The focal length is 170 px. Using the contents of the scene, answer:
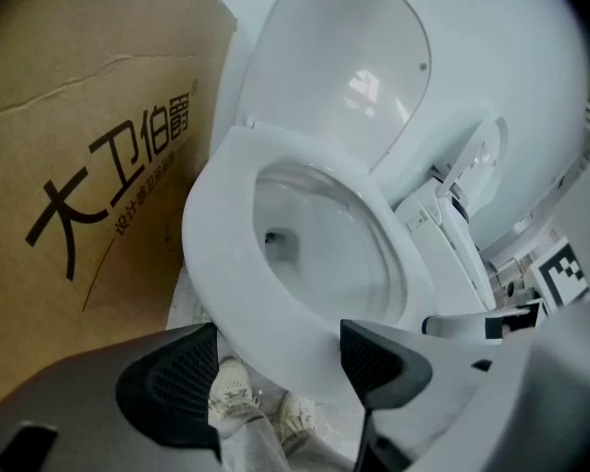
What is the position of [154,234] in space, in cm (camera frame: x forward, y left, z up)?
(24.4, 25.4, 0.4)

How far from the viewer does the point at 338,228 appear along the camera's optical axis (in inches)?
15.27

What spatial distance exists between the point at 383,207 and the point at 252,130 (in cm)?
30.8

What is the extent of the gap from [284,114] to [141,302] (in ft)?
1.475

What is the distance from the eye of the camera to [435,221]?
1.951 ft

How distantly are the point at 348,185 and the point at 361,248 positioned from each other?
13.2 cm

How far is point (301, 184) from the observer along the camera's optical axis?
387 mm

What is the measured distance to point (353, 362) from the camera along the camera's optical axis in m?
0.070

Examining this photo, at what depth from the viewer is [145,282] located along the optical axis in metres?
0.227

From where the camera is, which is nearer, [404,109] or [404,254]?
[404,254]

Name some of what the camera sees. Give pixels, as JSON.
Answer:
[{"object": "seat", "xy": [224, 220]}]

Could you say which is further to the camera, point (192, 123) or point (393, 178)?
point (393, 178)

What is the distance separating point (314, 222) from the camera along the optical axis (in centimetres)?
43.6

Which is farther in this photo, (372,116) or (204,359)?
(372,116)

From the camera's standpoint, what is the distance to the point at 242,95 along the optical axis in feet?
0.824

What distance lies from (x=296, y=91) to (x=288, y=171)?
0.524 feet

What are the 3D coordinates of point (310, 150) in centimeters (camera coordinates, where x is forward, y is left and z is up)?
(32.2, -3.4, 17.6)

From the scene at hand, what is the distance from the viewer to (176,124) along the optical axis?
22.5 cm
